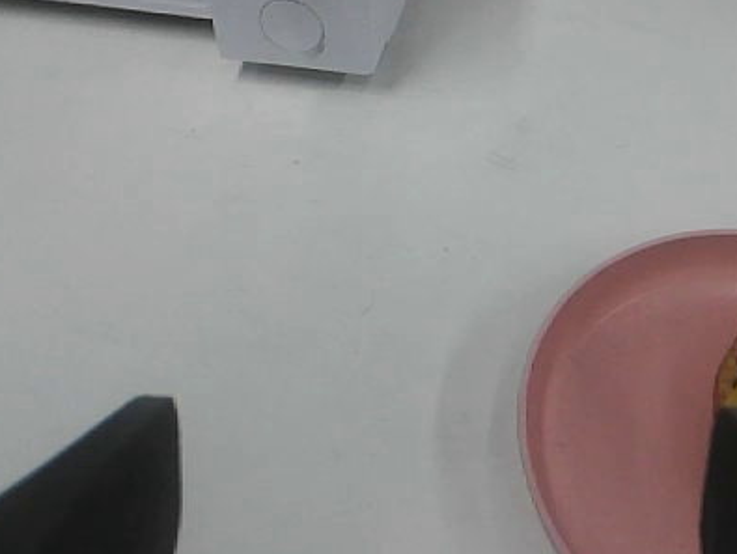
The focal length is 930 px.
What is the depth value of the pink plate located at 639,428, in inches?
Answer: Maybe 15 in.
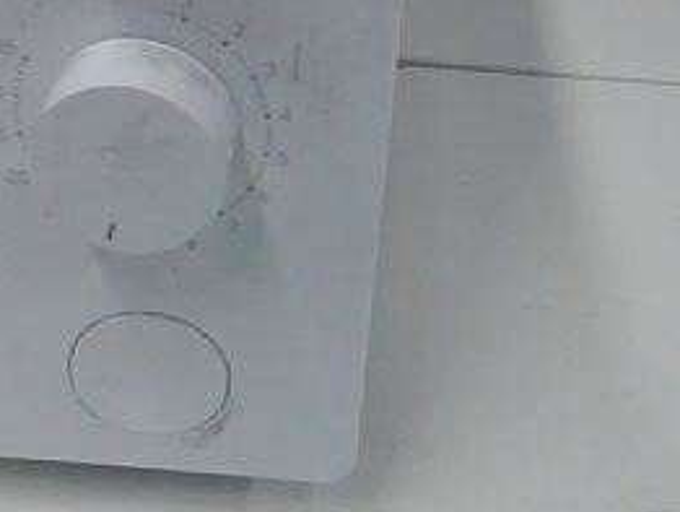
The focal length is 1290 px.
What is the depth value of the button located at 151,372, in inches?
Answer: Maybe 11 in.
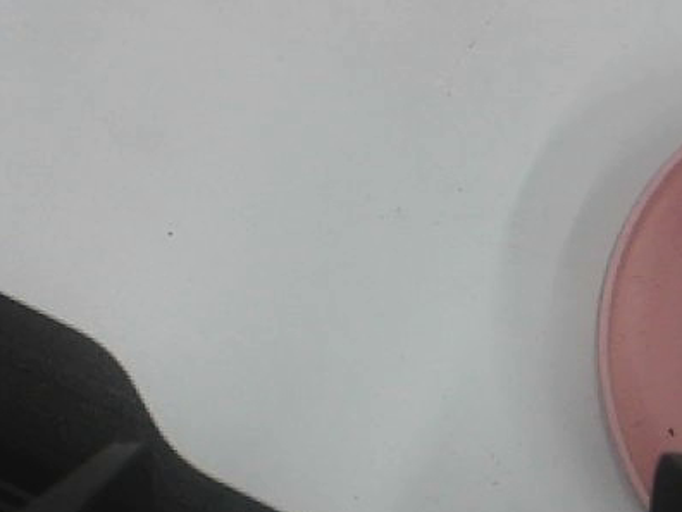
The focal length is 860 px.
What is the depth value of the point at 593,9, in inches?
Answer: Maybe 13 in.
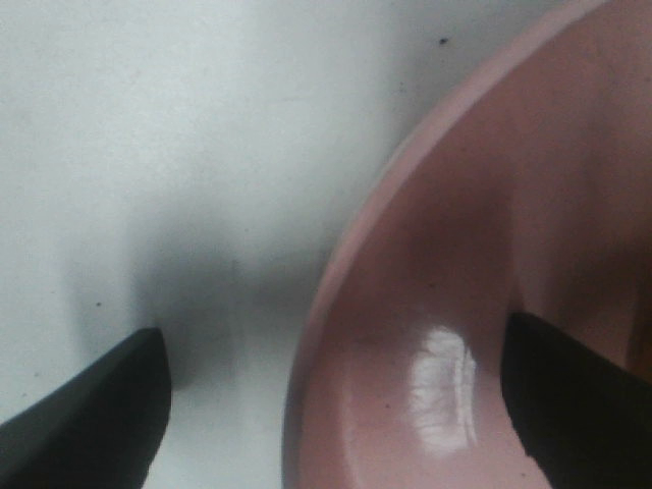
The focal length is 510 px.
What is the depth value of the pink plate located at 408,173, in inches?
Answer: Maybe 4 in.
